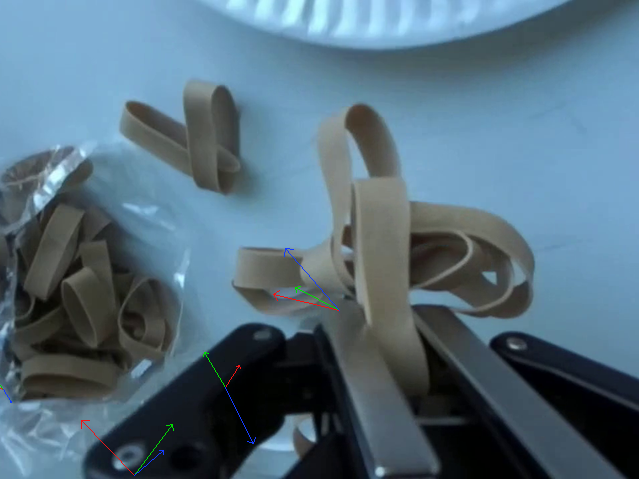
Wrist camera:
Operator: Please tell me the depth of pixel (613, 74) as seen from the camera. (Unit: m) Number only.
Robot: 0.164
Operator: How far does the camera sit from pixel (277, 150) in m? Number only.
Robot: 0.214
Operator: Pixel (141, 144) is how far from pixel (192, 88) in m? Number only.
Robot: 0.044
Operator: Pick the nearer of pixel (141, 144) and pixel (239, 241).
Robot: pixel (141, 144)
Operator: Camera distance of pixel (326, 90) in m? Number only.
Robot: 0.191
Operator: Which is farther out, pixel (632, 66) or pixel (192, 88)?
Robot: pixel (192, 88)
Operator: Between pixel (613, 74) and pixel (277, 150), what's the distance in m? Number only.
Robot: 0.123
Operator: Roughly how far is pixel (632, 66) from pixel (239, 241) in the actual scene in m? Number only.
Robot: 0.175
